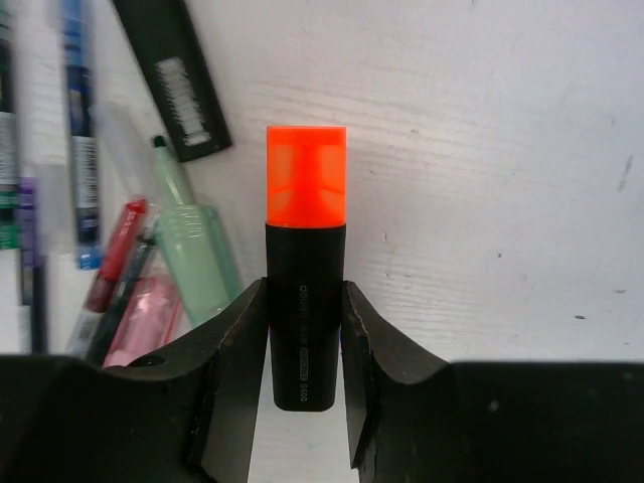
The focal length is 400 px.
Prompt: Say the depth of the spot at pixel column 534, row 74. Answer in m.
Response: I'd estimate 0.166m.

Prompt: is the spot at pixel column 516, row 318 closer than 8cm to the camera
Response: No

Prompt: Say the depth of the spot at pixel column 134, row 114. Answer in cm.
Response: It's about 16.7cm away.

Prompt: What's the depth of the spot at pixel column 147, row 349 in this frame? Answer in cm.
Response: About 17.7cm.

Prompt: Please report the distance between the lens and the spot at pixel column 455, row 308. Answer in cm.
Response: Its depth is about 18.6cm.

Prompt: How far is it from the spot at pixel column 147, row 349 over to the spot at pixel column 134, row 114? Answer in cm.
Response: I get 10.4cm.

